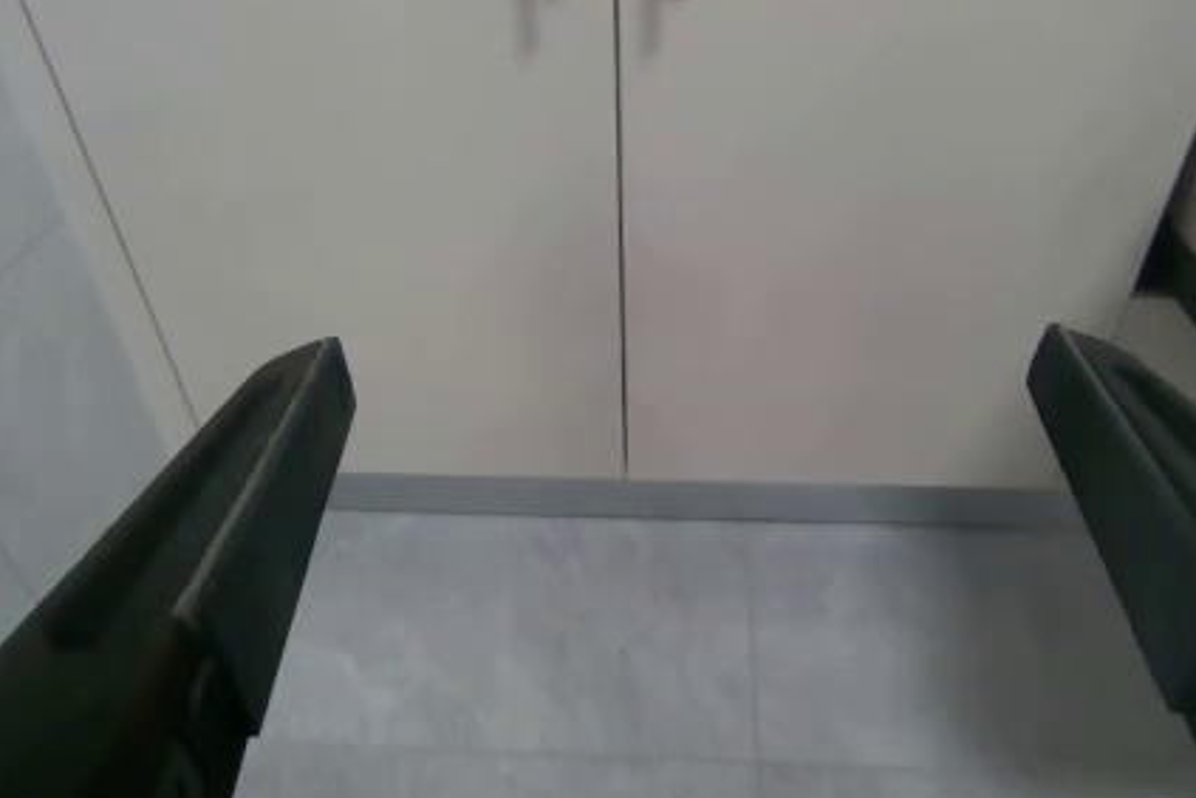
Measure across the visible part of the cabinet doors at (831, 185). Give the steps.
Real size ≈ 41.2 cm
Edge pixels: (620, 185), (1169, 185)
Size in the image = 1169 - 620 = 549 px
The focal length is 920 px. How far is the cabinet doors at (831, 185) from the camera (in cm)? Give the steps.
Depth = focal length · real size / size in the image = 920 · 41.2 / 549 = 69.0 cm
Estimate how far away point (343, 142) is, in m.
0.695
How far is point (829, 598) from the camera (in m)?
0.956
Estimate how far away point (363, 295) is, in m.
0.790
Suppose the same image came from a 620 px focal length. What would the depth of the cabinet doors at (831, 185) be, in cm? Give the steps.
Depth = focal length · real size / size in the image = 620 · 41.2 / 549 = 46.5 cm
